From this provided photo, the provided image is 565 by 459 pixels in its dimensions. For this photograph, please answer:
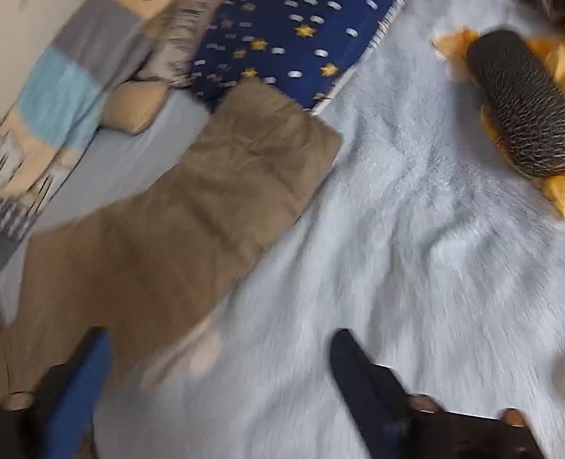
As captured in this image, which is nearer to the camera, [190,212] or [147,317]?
[147,317]

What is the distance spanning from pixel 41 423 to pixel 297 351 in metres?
0.195

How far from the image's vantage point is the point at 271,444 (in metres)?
0.204

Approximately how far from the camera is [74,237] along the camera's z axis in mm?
278

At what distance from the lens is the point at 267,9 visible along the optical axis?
1.151ft

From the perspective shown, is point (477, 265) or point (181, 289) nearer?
point (477, 265)

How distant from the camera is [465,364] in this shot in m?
0.183

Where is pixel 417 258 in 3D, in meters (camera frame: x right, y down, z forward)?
(0.096, 0.020, 0.233)

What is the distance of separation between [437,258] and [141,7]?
493 millimetres

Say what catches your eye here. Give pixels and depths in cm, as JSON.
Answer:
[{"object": "bed", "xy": [394, 245], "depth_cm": 24.7}, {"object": "starred pillow", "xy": [303, 19], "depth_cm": 32.1}, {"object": "coat sleeve", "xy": [202, 200], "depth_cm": 30.4}]

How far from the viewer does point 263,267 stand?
0.287 meters

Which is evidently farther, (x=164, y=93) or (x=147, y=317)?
(x=164, y=93)

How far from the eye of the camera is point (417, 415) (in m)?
0.071

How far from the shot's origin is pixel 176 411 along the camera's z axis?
0.241m

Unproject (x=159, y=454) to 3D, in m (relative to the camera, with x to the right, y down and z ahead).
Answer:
(-0.090, 0.183, 0.224)

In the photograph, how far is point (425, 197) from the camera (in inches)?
9.96

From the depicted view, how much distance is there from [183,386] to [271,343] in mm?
82

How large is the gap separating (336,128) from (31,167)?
470mm
